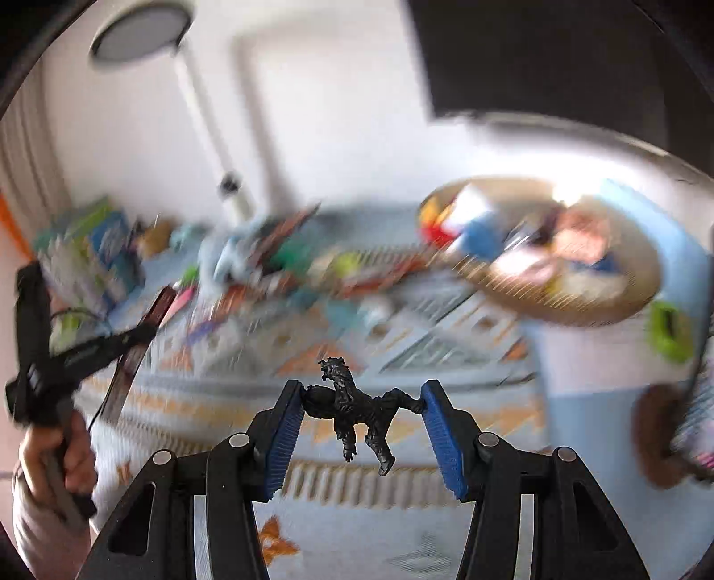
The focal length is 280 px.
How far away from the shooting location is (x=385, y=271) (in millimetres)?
273

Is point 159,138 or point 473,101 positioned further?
point 159,138

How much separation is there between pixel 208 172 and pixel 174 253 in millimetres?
180

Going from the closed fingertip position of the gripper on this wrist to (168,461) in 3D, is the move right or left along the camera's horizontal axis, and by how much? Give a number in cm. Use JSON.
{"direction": "left", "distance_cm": 5.9}

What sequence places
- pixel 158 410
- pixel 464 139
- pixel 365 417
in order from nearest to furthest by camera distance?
1. pixel 365 417
2. pixel 158 410
3. pixel 464 139

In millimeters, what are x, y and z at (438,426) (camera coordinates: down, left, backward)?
(40, -28, -91)

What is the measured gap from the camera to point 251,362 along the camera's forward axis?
10.66 inches

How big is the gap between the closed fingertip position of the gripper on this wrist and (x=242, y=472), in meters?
0.073

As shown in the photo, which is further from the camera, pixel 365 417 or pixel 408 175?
pixel 408 175

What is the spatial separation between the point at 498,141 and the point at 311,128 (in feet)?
1.035

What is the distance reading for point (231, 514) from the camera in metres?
0.047

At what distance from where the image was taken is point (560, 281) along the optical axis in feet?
0.596

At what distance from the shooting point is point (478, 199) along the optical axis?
8.71 inches

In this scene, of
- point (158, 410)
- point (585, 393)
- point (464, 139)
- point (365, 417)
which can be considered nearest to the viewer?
point (365, 417)

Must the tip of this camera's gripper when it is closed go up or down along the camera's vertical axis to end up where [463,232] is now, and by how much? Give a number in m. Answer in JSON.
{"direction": "up", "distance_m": 0.105}

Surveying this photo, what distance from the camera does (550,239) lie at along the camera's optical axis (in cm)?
20.1

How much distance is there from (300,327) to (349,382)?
177 millimetres

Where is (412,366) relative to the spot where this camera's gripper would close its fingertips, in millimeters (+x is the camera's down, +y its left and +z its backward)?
(7, -42, -96)

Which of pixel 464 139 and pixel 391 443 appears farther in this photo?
pixel 464 139

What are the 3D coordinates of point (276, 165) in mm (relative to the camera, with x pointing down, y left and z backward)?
(-270, 151, -432)

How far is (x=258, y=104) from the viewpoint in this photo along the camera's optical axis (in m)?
0.349

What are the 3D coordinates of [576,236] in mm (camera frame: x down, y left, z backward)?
(-70, -193, -183)

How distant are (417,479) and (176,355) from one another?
32.9 cm

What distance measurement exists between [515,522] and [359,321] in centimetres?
23.3

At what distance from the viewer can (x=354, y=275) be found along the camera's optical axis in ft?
1.046

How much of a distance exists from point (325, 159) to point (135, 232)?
469mm

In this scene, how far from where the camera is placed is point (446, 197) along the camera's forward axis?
0.981 ft
